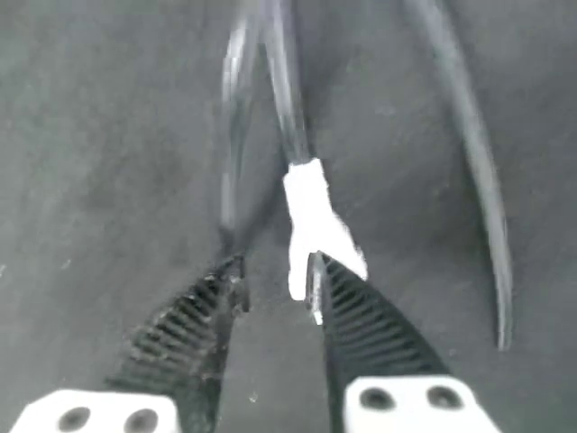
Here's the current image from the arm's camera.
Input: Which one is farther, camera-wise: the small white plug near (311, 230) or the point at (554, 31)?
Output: small white plug near (311, 230)
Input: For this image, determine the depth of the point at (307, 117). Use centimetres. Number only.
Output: 11.0
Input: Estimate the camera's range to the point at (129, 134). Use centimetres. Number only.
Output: 11.5
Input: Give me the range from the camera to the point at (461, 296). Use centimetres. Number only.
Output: 13.6
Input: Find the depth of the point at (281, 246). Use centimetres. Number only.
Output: 13.0
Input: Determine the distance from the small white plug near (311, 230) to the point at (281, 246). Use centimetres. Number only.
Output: 1.1
